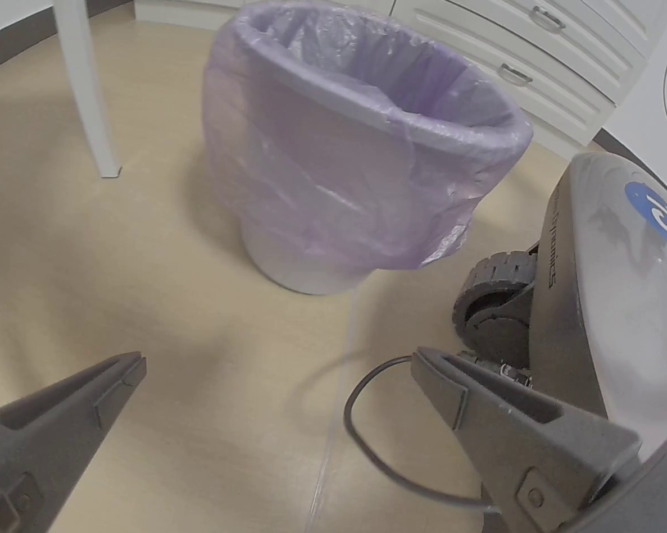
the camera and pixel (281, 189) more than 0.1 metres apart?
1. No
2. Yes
2
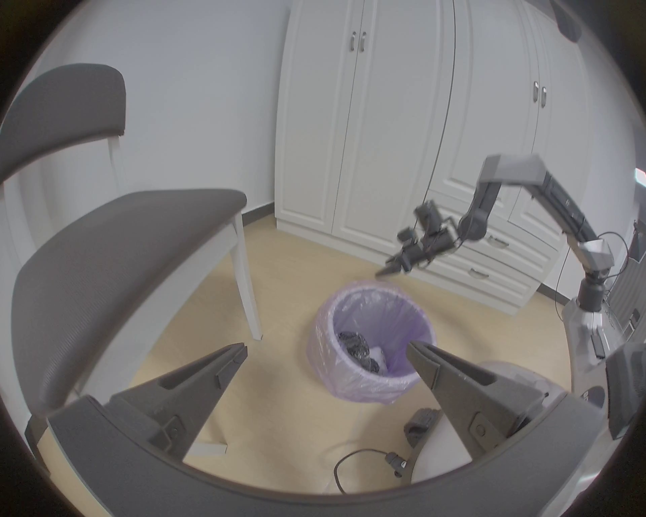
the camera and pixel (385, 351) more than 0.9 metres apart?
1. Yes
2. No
2
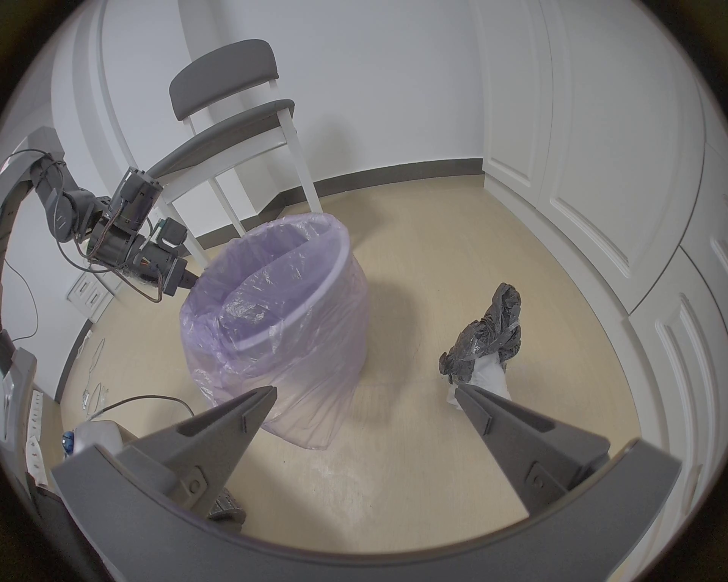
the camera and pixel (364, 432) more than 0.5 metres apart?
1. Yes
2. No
2
